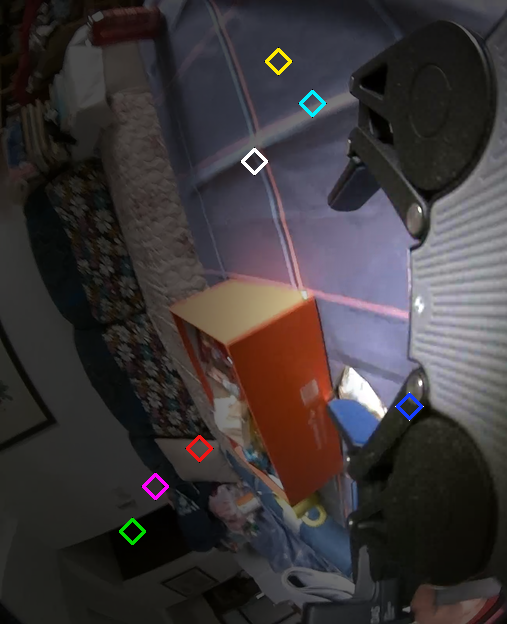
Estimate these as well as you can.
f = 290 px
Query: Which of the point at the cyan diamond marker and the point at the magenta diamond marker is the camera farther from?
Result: point at the magenta diamond marker
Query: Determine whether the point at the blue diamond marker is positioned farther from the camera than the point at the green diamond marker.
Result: Nope.
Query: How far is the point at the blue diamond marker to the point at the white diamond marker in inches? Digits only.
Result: 10.5
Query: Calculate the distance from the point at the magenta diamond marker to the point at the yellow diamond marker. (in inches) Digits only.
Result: 100.4
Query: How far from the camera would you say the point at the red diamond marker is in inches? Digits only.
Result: 58.2
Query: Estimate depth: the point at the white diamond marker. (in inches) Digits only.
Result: 10.5
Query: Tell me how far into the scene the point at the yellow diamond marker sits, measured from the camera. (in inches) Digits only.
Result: 7.0
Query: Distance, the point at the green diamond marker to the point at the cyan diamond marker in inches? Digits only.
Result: 120.2
